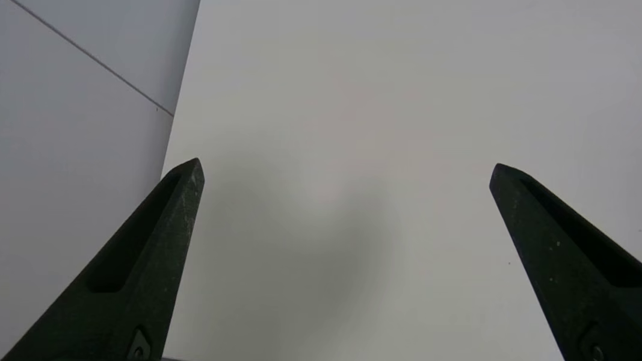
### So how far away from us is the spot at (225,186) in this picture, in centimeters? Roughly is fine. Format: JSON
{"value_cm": 30}

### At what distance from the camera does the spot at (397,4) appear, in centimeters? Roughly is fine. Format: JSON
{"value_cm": 31}

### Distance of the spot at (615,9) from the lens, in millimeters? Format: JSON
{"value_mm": 256}

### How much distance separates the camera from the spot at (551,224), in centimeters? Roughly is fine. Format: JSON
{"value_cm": 9}

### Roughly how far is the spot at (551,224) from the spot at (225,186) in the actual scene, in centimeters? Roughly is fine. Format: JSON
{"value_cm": 24}

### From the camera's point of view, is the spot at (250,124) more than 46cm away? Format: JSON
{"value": false}

